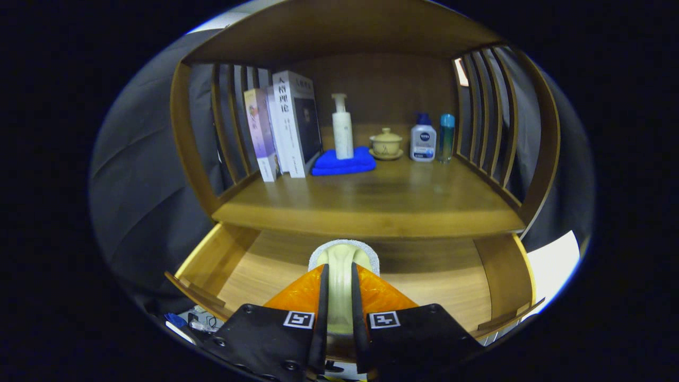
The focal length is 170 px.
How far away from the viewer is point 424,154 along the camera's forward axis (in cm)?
37.1

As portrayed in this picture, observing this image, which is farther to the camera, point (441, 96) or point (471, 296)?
point (441, 96)

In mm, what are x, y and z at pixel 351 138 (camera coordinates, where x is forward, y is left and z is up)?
(385, -21, 161)

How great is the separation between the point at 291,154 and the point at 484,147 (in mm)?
412

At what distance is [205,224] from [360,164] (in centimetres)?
81.8

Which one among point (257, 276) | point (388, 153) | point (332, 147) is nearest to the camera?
point (257, 276)

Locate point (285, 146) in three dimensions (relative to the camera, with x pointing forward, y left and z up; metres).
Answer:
(0.332, 0.119, 0.123)

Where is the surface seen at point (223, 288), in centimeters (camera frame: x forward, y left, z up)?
(22.2, 22.4, -19.5)

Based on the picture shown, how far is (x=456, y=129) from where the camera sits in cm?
37.0

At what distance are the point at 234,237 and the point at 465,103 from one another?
2.134 feet

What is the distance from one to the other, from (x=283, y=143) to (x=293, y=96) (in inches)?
4.65

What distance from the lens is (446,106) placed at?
34.9 cm

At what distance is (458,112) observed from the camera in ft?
1.090

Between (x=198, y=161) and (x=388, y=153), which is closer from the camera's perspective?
(x=198, y=161)

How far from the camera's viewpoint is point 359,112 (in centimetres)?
42.5

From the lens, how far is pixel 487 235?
165 millimetres

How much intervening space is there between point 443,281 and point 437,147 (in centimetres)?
34.7

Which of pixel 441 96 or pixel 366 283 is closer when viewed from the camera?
pixel 366 283

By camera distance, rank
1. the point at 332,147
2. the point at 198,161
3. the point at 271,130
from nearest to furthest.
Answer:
the point at 198,161 → the point at 271,130 → the point at 332,147

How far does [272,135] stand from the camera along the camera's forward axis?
1.105ft

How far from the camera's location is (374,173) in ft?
1.134

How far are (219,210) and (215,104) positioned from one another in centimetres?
24.7

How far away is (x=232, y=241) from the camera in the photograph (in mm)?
281
